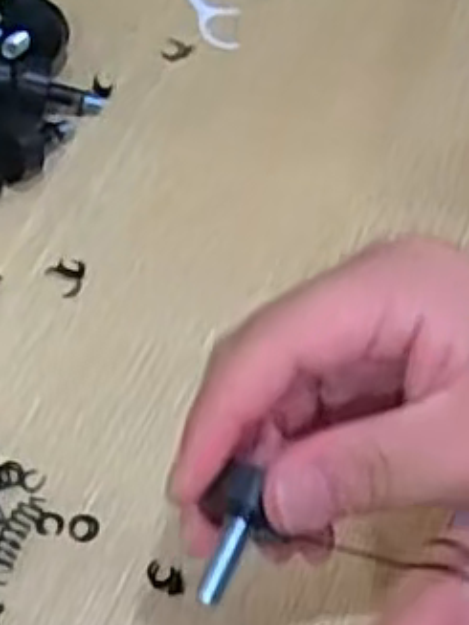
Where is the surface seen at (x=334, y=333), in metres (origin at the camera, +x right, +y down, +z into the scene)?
(0.023, 0.005, 0.262)

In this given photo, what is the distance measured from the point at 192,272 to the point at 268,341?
0.164 m

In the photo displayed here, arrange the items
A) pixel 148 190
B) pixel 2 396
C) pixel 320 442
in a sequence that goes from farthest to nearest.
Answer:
pixel 148 190
pixel 2 396
pixel 320 442

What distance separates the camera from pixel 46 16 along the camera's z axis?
0.466 meters

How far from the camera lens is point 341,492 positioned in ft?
0.834

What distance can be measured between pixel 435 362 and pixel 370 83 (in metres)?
0.227

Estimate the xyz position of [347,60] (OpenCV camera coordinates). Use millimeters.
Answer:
(47, -104, 475)

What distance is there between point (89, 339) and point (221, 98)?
0.121 m

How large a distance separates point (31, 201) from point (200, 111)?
0.257ft

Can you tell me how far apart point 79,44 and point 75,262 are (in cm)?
11.3

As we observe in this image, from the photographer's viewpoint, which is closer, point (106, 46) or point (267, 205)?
point (267, 205)

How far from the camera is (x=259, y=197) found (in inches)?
17.24

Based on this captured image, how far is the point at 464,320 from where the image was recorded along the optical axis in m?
0.264

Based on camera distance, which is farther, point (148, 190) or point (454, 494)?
point (148, 190)

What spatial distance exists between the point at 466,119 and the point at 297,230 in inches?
3.38

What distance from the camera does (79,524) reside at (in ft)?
1.210

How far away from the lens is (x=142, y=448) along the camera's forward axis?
0.383 metres

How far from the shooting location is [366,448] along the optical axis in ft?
0.840

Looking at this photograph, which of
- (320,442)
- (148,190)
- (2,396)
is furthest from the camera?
(148,190)

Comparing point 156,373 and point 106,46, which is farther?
point 106,46

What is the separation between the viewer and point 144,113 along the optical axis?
0.467 meters

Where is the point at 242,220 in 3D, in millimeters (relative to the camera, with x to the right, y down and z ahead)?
(3, -35, 434)

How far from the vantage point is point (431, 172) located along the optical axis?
44.1 centimetres
